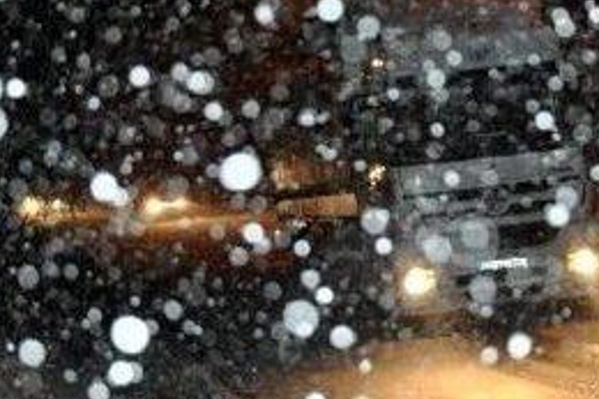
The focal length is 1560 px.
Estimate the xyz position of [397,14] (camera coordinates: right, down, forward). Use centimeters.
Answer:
(107, -201, 1699)

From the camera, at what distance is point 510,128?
54.3ft

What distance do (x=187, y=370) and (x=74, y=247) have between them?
21374mm

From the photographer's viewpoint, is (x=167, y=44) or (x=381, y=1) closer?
(x=381, y=1)

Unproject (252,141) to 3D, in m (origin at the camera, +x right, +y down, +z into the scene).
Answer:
(-1.36, -1.67, 45.51)

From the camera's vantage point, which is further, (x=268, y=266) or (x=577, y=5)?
(x=577, y=5)

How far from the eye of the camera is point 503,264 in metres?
16.9

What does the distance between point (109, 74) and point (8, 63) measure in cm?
1234

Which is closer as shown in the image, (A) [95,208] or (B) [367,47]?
(B) [367,47]

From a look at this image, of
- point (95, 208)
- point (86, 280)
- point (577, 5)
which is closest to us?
point (86, 280)

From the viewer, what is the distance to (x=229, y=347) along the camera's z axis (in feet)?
66.9

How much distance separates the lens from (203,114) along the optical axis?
55.4 meters

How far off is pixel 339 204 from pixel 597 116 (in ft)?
79.7

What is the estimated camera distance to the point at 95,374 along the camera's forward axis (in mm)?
18098

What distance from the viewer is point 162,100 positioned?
55.5 meters

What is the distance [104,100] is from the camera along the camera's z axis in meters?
30.6

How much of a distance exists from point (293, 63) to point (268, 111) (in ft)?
5.29

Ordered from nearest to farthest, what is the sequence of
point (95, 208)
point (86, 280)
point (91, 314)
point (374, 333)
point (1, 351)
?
point (1, 351), point (374, 333), point (91, 314), point (86, 280), point (95, 208)

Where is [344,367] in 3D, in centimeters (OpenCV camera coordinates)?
(47, 175, 1637)

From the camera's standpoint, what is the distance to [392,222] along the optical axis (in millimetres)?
16951

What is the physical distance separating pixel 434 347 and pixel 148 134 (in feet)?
129

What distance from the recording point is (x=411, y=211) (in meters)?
16.8

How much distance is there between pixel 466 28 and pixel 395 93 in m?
1.07
